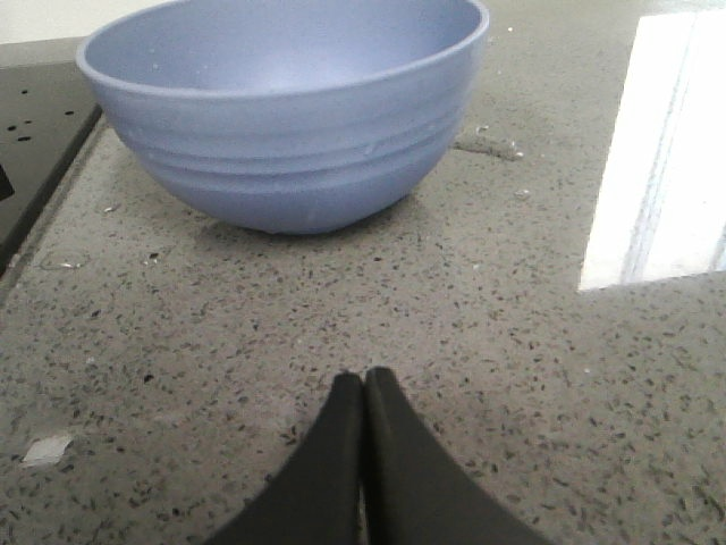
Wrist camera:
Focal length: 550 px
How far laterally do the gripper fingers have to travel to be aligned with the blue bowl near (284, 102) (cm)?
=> My estimate is 2.3 cm to the left.
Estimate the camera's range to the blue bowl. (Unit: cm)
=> It's roughly 15.2 cm from the lens.
